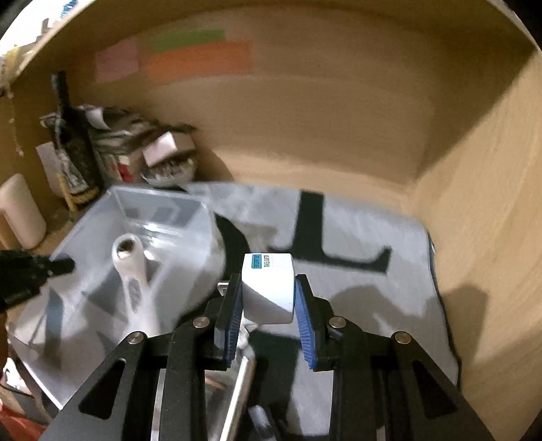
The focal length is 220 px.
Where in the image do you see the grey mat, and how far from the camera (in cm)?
(361, 241), 29.4 cm

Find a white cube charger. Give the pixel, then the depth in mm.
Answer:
(269, 291), 113 mm

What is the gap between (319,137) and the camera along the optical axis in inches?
13.74

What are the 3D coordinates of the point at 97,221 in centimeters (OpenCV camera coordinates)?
(-23.1, -0.1, 22.3)

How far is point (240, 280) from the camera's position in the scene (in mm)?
114

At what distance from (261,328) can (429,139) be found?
39.3cm

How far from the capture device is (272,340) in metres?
0.189

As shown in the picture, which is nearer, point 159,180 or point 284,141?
point 159,180

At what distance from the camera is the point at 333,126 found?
0.332 meters

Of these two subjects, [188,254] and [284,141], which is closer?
[188,254]

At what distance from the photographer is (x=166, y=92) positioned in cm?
33.3

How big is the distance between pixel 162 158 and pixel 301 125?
24.7cm

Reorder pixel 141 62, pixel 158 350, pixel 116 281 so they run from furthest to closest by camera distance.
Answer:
pixel 141 62 > pixel 116 281 > pixel 158 350

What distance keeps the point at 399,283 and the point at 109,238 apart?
1.322 ft

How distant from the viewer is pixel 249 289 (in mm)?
114

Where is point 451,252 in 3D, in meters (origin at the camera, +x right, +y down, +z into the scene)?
(0.241, 0.039, 0.214)

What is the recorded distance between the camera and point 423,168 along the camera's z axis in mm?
312

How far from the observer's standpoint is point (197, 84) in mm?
320

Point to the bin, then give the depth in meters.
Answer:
(96,234), 0.223 meters

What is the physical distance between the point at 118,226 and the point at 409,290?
415mm
